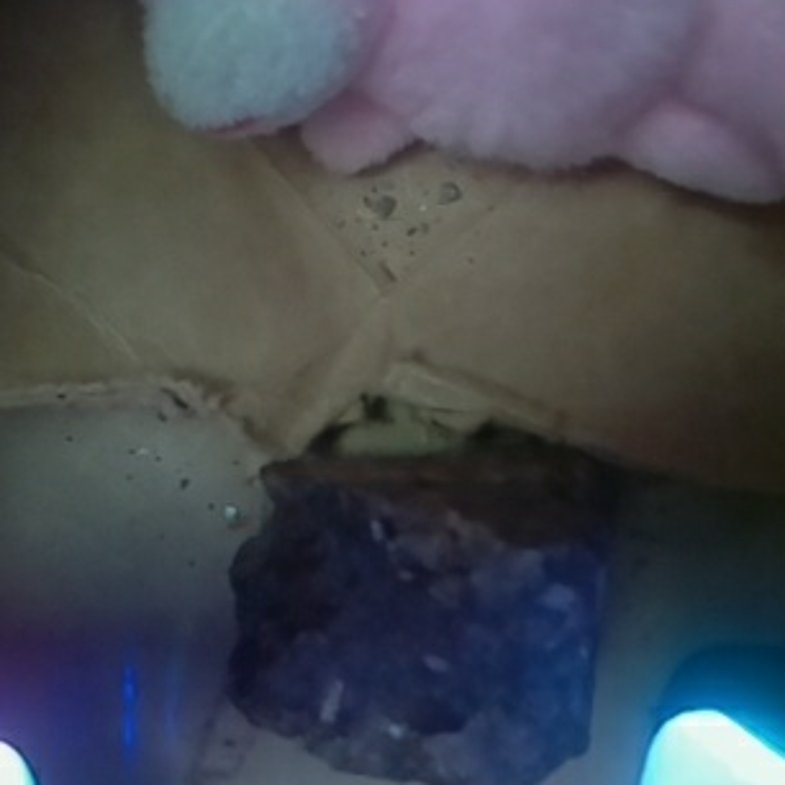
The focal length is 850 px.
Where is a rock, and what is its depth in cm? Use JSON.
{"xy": [419, 596], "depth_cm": 7.1}
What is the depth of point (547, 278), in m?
0.096
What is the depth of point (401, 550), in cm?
7.2
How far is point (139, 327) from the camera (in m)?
0.092
